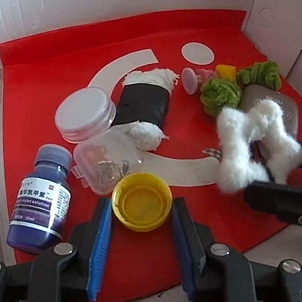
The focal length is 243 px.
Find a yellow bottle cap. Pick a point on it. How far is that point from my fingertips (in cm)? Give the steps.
Where the fingertips would meet: at (141, 205), depth ~ 13.1 cm
Yellow bottle cap: at (142, 202), depth ~ 12.8 cm
Forward = object depth - fingertip depth = 12.8 - 13.1 = -0.3 cm
Right of the fingertips ~ 0.1 cm
Down from the fingertips ~ -0.3 cm
Total distance = sqrt(forward**2 + right**2 + down**2) = sqrt((-0.3)**2 + 0.1**2 + (-0.3)**2) = 0.4 cm
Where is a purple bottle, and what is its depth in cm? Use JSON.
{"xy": [42, 196], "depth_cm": 10.5}
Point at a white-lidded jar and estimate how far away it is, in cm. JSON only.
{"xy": [83, 114], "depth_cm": 14.8}
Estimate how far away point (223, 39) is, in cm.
23.4
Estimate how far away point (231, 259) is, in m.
0.072
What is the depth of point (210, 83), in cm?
16.5
